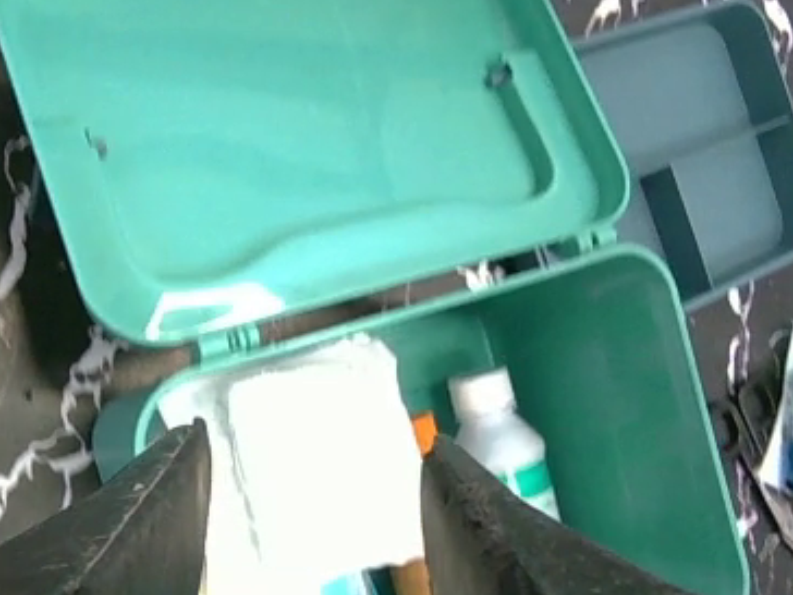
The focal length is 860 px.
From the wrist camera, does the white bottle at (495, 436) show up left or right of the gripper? right
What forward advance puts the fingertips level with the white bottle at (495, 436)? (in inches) 5.5 in
